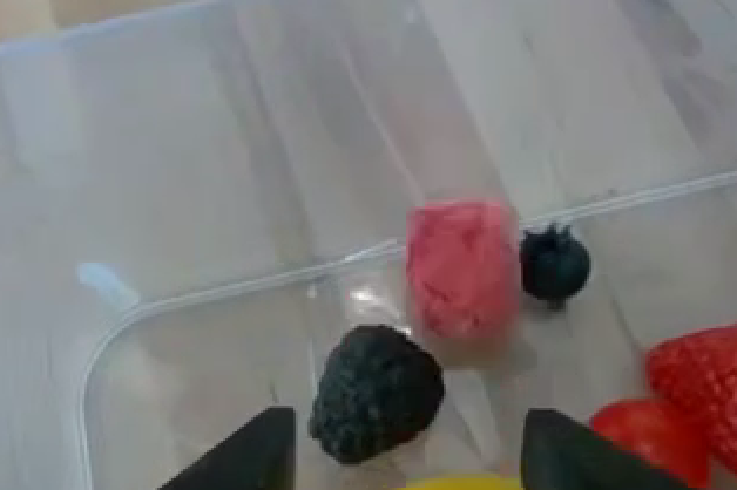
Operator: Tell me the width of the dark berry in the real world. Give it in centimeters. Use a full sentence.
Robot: The dark berry has a width of 2.6 cm.
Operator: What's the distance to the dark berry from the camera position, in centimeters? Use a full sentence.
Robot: The photo places the dark berry at a depth of 13.5 cm.
